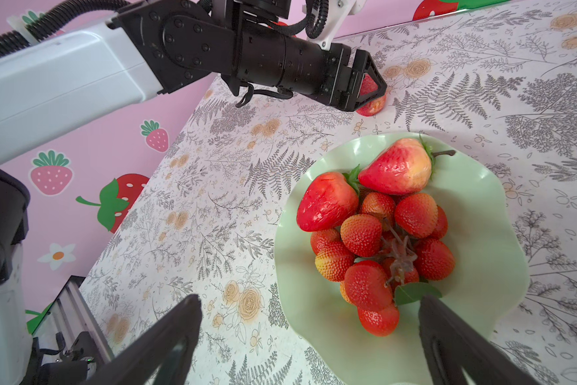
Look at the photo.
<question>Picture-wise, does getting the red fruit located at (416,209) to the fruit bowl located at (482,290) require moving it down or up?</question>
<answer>Down.</answer>
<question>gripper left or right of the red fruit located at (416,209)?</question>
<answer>Left.</answer>
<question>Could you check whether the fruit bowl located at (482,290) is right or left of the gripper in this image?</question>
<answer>Right.</answer>
